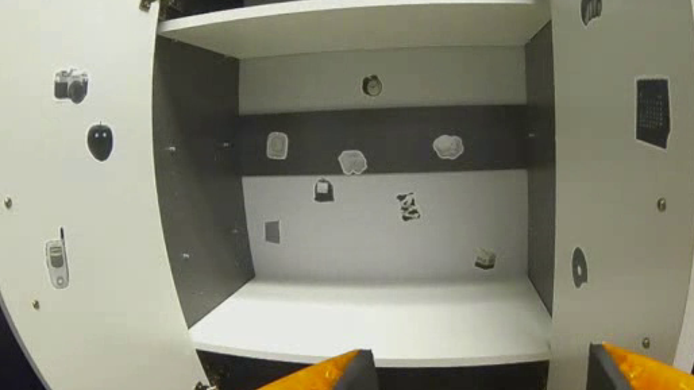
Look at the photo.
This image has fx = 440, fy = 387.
Operator: From the camera, how far is the shoe cabinet at (365, 22) in metres? Leave out the unit.
Robot: 0.410
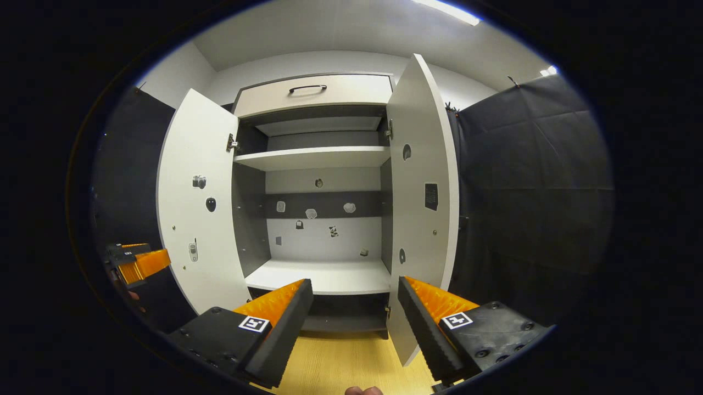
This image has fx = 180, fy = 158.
Operator: From the camera, how far is point (271, 128) in metres? Leave out the unit.
Robot: 0.474
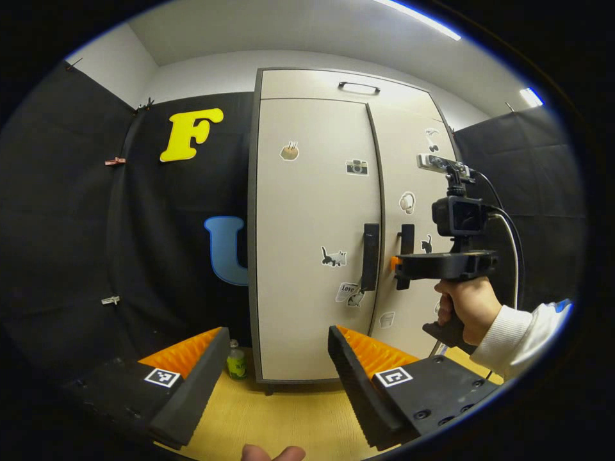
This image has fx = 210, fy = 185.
Operator: From the camera, how far is the green bottle at (236, 362) in metres? Leave out the unit.
Robot: 0.532
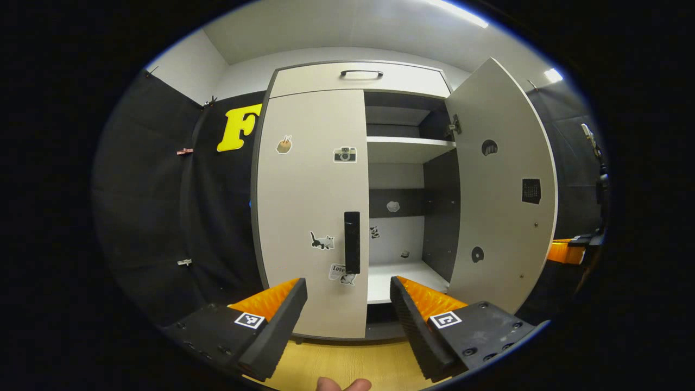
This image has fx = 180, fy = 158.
Operator: From the camera, how far is the shelves at (408, 147) in metres? Leave out the unit.
Robot: 0.437
